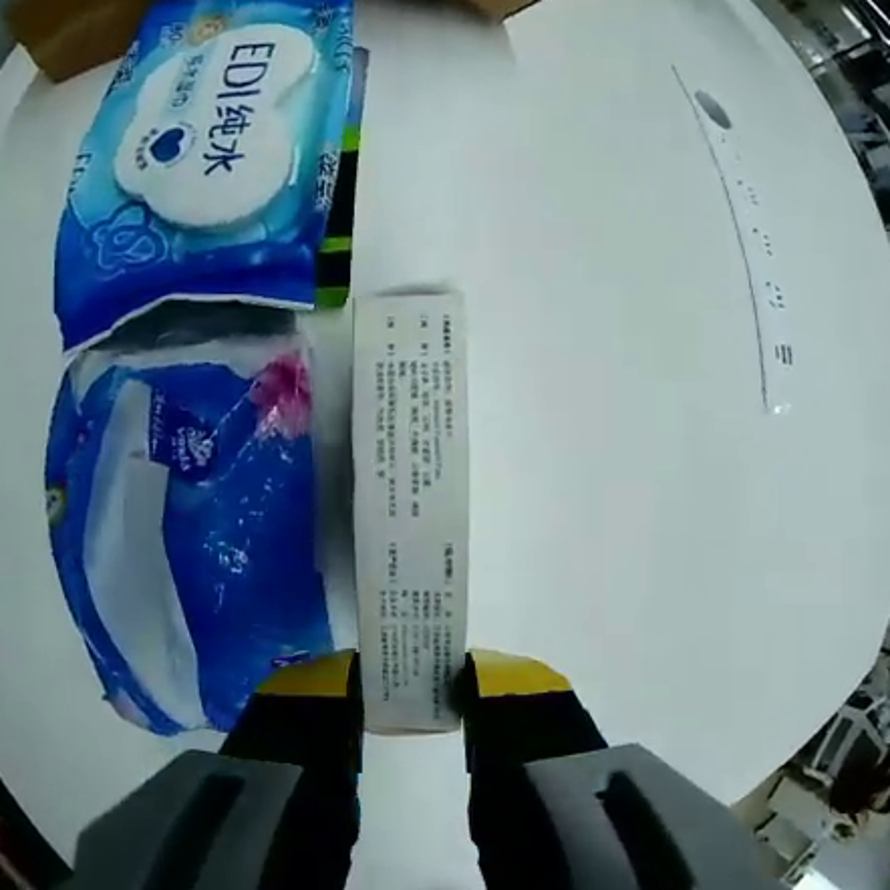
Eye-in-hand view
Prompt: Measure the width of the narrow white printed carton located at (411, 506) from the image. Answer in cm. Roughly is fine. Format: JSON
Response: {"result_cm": 3}

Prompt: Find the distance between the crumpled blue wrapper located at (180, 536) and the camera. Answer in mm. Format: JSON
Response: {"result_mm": 92}

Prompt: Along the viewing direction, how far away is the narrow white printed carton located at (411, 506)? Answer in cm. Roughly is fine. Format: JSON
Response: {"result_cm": 10}

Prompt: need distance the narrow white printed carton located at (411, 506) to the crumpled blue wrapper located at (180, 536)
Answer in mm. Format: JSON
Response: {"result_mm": 58}

